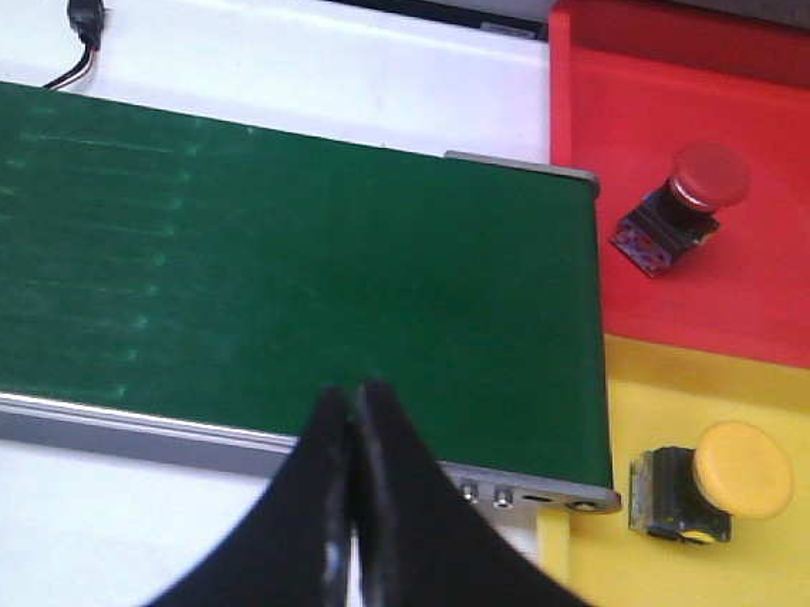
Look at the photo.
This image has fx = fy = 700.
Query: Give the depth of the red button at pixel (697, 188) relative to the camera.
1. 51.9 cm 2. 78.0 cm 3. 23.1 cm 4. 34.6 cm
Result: 4
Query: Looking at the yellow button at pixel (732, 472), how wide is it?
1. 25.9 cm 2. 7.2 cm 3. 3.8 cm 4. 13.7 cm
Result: 3
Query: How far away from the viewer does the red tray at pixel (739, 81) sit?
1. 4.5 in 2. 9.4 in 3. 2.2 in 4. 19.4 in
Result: 4
